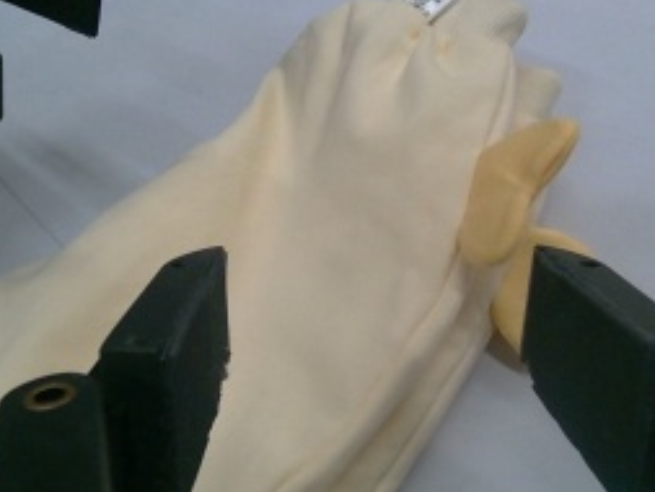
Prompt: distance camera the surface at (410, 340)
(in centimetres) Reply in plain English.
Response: The z-distance from the camera to the surface at (410, 340) is 15.2cm.

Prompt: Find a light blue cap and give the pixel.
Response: I can't spot any light blue cap.

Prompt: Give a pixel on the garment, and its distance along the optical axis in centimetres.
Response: (348, 242), 18.2cm

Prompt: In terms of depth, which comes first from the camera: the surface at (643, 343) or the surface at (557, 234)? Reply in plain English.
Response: In the comparison between the surface at (643, 343) and the surface at (557, 234), the closer to the camera is the surface at (643, 343).

